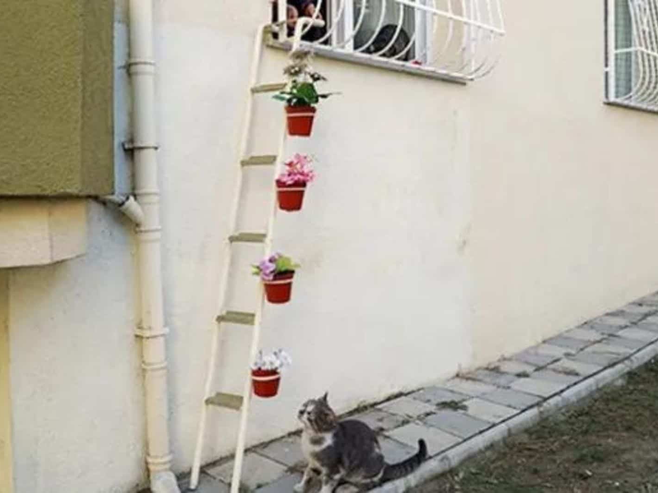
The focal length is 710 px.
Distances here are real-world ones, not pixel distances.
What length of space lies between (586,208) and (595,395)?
7.99ft

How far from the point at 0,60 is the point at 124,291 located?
1339mm

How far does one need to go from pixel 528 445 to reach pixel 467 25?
2.88m

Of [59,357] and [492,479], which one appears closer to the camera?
[59,357]

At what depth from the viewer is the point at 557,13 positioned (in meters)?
6.33

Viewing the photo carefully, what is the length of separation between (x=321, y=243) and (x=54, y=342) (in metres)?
1.71

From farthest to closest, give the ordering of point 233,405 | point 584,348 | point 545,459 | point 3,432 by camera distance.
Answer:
1. point 584,348
2. point 545,459
3. point 233,405
4. point 3,432

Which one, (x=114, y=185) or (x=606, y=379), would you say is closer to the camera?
(x=114, y=185)

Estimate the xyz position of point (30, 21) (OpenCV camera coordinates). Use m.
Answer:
(-0.91, -0.68, 2.15)

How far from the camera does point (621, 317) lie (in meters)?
7.25

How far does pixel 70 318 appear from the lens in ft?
9.86

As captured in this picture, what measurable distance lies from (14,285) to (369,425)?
88.4 inches

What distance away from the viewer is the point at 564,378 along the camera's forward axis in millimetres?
5223

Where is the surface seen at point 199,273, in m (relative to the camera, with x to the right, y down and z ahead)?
(-0.64, 0.13, 3.53)

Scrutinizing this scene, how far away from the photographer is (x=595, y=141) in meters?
7.06

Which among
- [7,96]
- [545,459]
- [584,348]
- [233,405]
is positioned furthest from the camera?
[584,348]

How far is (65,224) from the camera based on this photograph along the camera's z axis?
2.46m

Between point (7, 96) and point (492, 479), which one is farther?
point (492, 479)

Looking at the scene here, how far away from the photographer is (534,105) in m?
6.04

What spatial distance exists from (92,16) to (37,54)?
0.27 meters

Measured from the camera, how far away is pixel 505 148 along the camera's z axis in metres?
5.68

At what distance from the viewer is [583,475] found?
382cm

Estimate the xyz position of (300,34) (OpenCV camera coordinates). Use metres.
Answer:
(-0.14, -1.04, 3.49)
